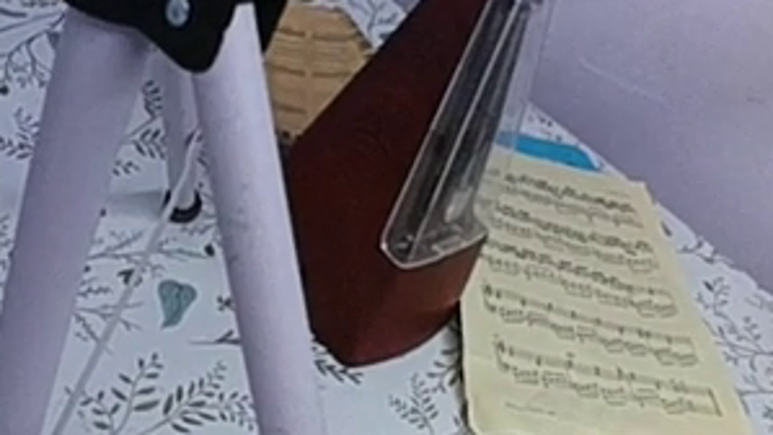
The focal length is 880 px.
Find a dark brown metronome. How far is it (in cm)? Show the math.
Position in the image: (391, 169)
Edge pixels: (314, 124), (494, 181)
Apparent size = sqrt((494 - 314)^2 + (181 - 124)^2) = 189 px
Actual size: about 9.3 cm
Distance = focal length * actual size / apparent size = 880 * 9.3 / 189 = 43.3 cm
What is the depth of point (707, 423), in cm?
47.8
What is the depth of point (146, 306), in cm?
41.7
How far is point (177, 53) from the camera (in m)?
0.151
